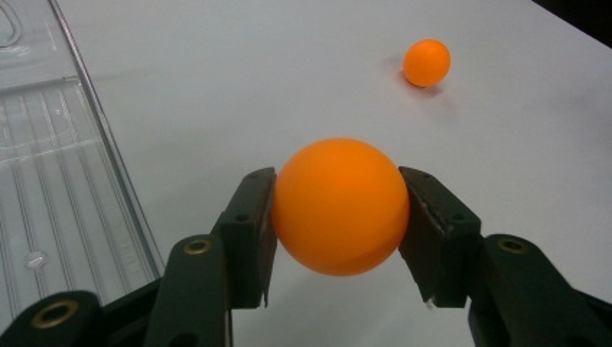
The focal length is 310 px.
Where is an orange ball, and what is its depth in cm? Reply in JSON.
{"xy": [341, 206], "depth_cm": 7.4}
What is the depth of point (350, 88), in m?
0.263
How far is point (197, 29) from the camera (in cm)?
26.3
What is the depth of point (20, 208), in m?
0.157
